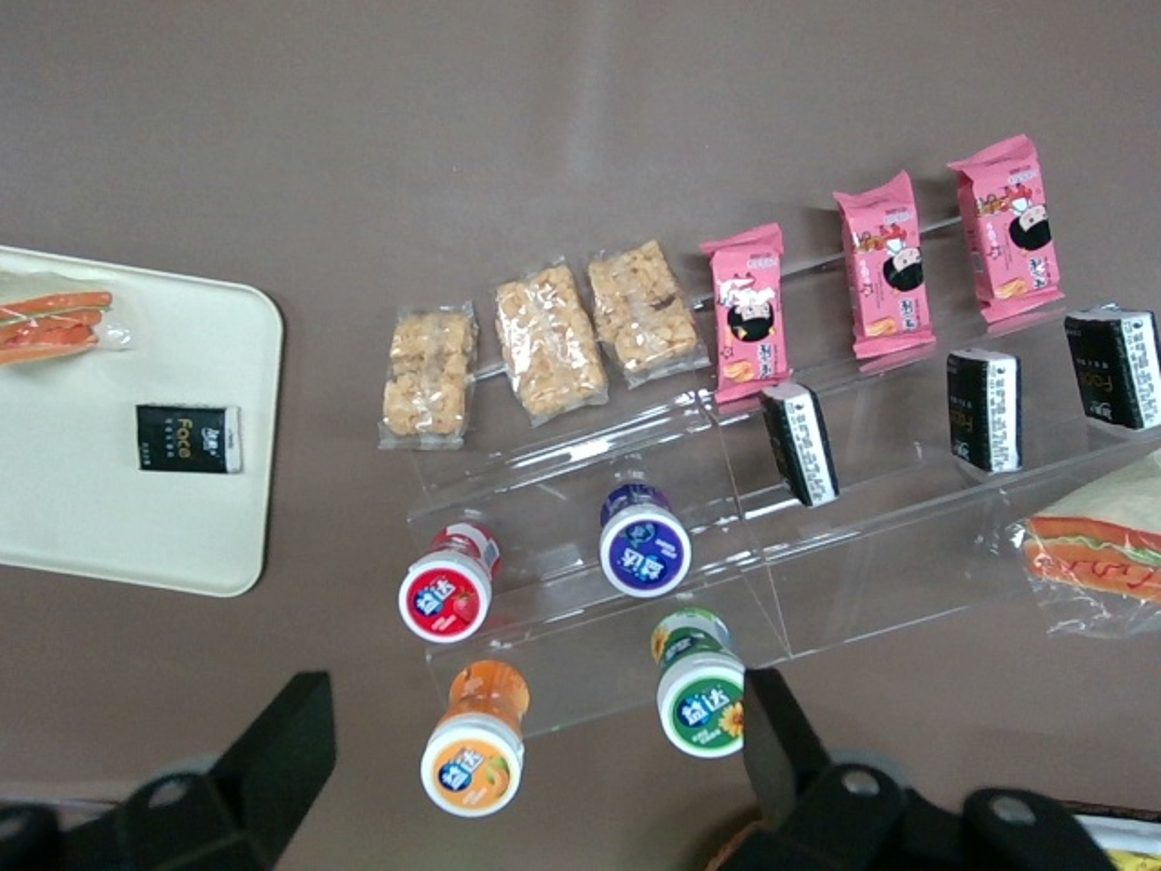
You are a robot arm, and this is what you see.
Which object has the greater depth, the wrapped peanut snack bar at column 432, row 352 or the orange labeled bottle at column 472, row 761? The wrapped peanut snack bar
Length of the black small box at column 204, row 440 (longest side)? Approximately 0.077 metres
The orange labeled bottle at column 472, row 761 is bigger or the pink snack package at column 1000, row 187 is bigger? The pink snack package
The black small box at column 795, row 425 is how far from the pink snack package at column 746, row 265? Approximately 0.129 metres
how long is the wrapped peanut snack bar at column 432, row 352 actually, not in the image Approximately 0.109 metres
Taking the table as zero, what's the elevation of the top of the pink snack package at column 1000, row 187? Approximately 0.067 metres
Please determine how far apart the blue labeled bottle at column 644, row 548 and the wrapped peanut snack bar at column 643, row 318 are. Approximately 0.185 metres
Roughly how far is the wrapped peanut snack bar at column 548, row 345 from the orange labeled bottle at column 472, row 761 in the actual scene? Approximately 0.292 metres
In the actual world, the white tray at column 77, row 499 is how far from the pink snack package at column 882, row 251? Approximately 0.678 metres
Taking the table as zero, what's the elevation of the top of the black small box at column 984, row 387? Approximately 0.145 metres
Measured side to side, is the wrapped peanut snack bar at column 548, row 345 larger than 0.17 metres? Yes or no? No
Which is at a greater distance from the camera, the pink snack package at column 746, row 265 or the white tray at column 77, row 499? The white tray
